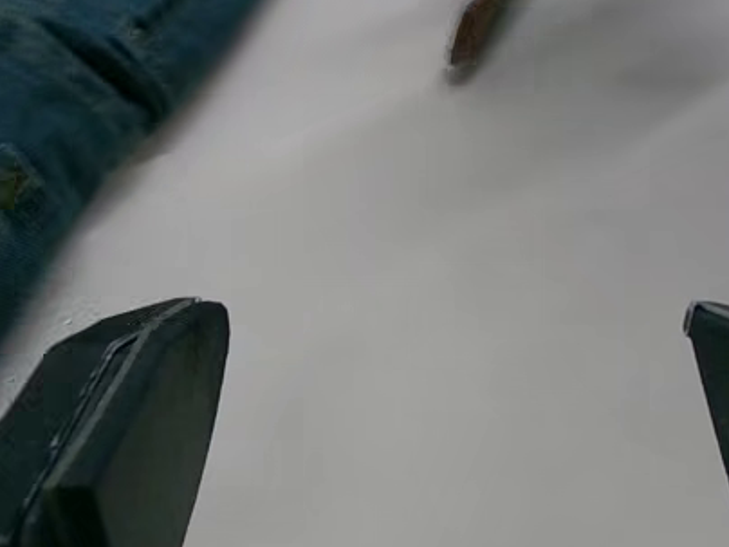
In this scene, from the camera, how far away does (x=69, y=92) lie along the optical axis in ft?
0.786

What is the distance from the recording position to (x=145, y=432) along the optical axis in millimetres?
69

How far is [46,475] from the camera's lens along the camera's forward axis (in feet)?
0.194

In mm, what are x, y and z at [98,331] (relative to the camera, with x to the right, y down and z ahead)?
(-29, 6, 80)

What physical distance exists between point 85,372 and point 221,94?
210mm

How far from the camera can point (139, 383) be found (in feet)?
0.227

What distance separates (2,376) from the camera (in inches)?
7.40

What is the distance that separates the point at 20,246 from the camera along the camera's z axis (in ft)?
0.680

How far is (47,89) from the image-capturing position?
0.238m

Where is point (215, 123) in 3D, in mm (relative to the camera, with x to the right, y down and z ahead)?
(-52, -52, 255)

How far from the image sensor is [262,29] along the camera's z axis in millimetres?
292

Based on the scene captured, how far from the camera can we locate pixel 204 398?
0.300 ft

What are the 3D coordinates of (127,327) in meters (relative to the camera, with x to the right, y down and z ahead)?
(-0.026, 0.006, 0.080)
